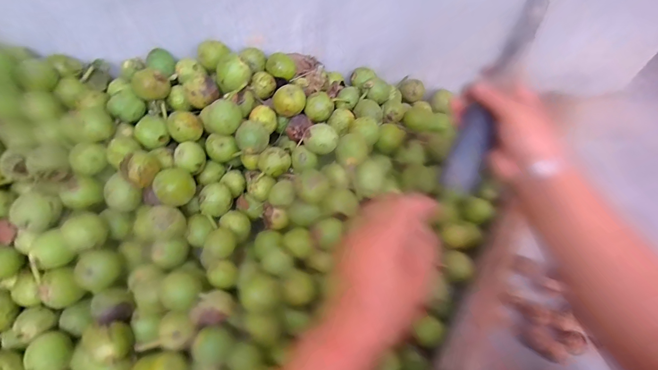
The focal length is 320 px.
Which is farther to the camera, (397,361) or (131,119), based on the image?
(131,119)

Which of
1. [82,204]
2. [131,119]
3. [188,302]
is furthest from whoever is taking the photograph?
[131,119]

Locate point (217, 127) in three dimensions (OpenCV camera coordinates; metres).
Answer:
(-0.147, -0.076, 0.430)

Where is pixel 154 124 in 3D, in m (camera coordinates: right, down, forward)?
(-0.239, -0.082, 0.445)

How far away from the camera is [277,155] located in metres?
0.441

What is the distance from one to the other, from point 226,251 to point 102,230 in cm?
15.2

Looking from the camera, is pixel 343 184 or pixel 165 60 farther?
pixel 165 60

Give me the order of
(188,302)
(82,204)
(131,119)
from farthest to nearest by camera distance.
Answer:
(131,119) > (82,204) > (188,302)

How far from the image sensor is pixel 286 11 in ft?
1.610

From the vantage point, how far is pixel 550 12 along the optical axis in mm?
598

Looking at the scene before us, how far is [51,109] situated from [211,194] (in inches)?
10.29

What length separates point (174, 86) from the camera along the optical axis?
0.486 m

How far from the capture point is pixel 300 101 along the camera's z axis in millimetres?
473

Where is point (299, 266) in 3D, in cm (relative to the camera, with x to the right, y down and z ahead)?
(-3.8, 10.3, 41.1)

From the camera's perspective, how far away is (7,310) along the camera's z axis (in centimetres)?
38.7

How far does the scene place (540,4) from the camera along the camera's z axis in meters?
0.362

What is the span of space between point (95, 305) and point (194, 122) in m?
0.252

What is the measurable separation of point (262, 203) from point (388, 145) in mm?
212

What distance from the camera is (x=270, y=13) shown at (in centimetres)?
49.0

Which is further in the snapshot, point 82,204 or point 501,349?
point 501,349

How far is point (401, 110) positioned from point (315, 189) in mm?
230

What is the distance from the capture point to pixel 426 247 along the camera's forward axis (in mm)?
242

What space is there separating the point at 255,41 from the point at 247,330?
0.427 metres
